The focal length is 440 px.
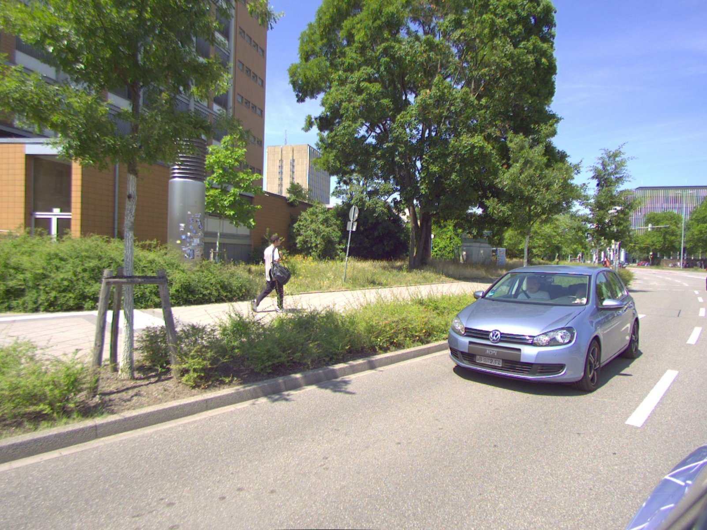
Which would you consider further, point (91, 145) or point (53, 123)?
point (91, 145)

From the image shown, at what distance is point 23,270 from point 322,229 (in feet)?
76.2

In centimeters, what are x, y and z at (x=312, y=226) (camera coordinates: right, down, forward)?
(-298, -262, 3111)

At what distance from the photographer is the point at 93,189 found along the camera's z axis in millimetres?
16056

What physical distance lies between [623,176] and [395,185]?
10976 millimetres

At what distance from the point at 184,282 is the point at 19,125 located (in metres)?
6.68

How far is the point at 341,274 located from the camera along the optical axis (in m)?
17.4

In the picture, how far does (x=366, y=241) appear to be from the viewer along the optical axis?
3558 centimetres

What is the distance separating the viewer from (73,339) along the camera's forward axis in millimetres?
6307

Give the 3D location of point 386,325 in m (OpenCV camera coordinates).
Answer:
(0.52, 0.93, 7.04)

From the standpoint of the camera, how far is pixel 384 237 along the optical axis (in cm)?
3609

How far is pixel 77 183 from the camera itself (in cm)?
1549

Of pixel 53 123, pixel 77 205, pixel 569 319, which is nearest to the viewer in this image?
pixel 53 123

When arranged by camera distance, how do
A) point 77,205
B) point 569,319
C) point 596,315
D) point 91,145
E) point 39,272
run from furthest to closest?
point 77,205 > point 39,272 > point 596,315 > point 569,319 > point 91,145

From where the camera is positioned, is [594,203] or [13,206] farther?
[594,203]

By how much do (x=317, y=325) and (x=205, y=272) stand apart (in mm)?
5428

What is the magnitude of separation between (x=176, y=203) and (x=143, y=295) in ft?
8.47

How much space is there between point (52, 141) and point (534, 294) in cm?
683

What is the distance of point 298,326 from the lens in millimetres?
6660

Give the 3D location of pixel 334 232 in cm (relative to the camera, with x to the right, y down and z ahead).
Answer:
(-157, -249, 3532)

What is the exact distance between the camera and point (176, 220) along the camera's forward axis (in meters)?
11.0

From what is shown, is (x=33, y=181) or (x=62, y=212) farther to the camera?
(x=62, y=212)

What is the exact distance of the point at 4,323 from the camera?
7.13m
